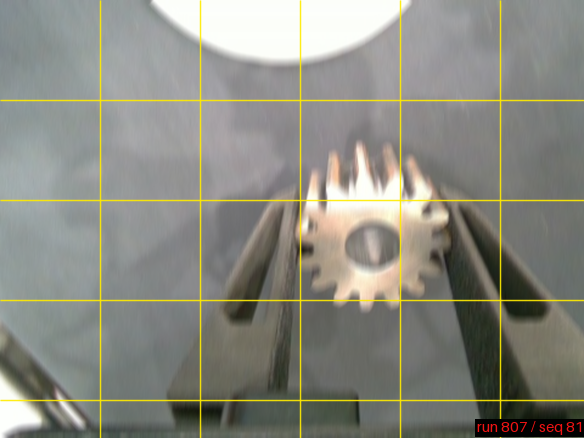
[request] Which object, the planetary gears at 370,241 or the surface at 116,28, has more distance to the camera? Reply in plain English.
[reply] Ranking the planetary gears at 370,241 and the surface at 116,28 by depth, the farther comes out as the surface at 116,28.
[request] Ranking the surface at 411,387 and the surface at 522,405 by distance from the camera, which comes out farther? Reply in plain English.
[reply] Checking the surface at 411,387 against the surface at 522,405, the farther from the camera turns out to be the surface at 411,387.
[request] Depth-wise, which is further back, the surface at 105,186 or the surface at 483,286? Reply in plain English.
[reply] Seen from the camera, of the surface at 105,186 and the surface at 483,286 the further one is the surface at 105,186.
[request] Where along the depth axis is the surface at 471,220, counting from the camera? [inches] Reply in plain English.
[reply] Relative to the camera, the surface at 471,220 sits at a depth of 3.8 inches.
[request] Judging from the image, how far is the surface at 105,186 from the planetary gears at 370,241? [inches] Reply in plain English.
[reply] Going straight from the surface at 105,186 to the planetary gears at 370,241 covers 5.5 inches.
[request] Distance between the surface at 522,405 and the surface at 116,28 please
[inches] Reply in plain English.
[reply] The segment joining the surface at 522,405 and the surface at 116,28 has a length of 7.5 inches.
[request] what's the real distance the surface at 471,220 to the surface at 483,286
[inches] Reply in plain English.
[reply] The segment joining the surface at 471,220 and the surface at 483,286 has a length of 0.9 inches.
